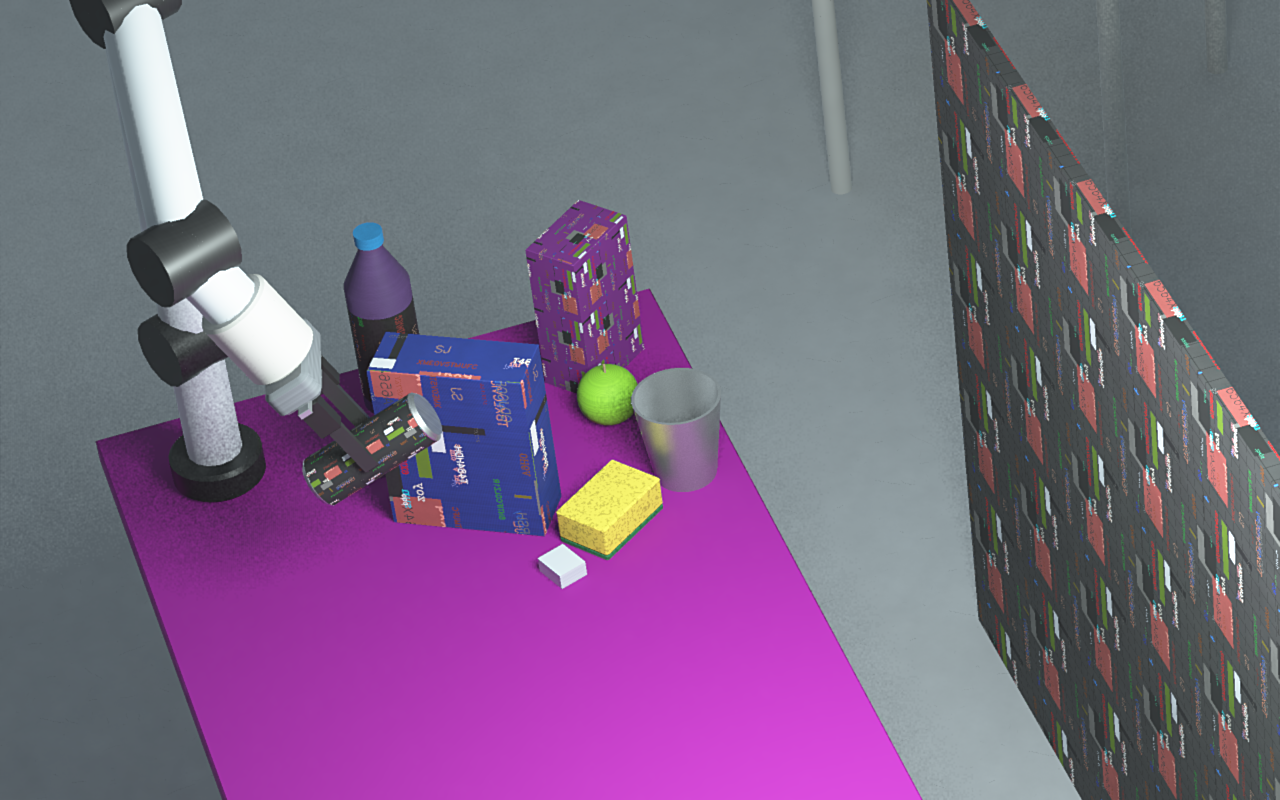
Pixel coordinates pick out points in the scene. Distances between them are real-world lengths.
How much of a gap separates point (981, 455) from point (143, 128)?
3.998 ft

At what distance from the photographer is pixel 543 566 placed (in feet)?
15.677

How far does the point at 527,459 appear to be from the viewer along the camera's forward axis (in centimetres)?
477.0

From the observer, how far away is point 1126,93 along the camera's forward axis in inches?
249.61

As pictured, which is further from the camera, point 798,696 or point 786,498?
point 786,498

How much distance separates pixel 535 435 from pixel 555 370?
24.0 centimetres

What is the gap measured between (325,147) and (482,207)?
0.886 feet

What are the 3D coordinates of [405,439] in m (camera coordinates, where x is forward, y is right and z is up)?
(4.614, -0.223, -0.038)

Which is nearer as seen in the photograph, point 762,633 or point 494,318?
point 762,633

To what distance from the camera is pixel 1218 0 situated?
628.0cm

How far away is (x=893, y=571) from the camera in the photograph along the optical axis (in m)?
5.652

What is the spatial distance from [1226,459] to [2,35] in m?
2.763

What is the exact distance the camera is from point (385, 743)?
4619mm

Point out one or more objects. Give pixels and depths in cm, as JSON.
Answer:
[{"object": "sponge", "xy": [610, 510], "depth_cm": 478.9}, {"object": "cup", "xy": [680, 426], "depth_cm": 479.2}]

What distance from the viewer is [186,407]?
15.999 feet

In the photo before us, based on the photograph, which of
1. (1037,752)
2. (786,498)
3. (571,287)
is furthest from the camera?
(786,498)

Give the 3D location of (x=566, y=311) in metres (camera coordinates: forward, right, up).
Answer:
(4.933, -0.075, 0.090)

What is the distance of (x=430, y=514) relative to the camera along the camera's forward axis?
15.919 ft
